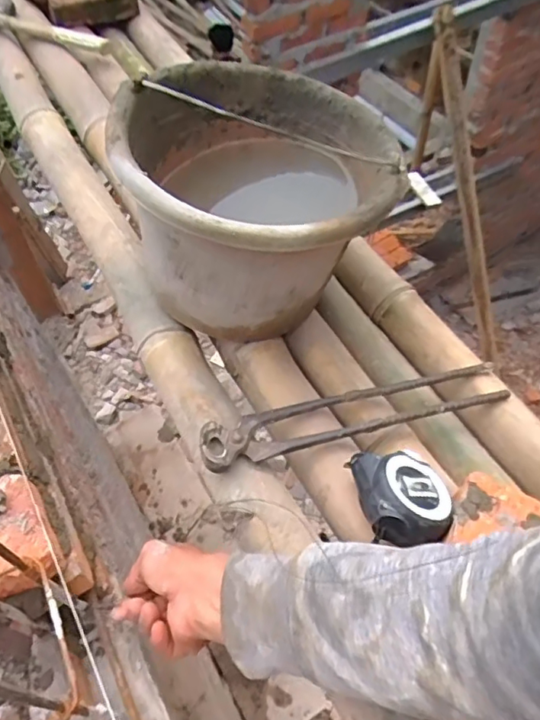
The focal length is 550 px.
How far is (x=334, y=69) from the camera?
94.23 inches

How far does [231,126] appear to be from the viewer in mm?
638

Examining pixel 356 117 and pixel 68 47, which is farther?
pixel 68 47

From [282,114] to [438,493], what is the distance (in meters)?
0.459

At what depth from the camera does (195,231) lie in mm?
418

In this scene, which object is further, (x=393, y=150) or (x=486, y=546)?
(x=393, y=150)

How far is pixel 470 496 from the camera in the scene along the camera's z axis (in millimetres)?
456

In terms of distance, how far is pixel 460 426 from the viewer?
0.575 meters

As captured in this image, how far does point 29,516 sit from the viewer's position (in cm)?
47.6

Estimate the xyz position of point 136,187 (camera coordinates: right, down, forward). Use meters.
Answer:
(-0.104, -0.134, 0.428)

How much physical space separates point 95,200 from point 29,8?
61.7cm

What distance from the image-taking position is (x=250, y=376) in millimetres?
587

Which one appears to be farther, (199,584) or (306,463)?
(306,463)

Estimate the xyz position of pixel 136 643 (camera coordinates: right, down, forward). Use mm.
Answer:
(-136, 288, 567)

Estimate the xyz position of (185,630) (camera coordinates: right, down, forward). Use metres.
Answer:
(-0.068, 0.218, 0.451)

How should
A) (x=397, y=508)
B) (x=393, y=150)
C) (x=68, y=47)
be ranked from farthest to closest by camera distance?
(x=68, y=47) > (x=393, y=150) > (x=397, y=508)

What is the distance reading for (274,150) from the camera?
2.162ft

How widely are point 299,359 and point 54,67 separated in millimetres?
733

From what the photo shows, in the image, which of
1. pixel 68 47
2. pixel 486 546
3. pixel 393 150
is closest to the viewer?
pixel 486 546

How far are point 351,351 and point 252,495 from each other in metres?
0.214

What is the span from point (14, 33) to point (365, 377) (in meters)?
0.939

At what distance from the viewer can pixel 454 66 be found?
8.079 ft

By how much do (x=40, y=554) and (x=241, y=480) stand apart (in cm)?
17.5
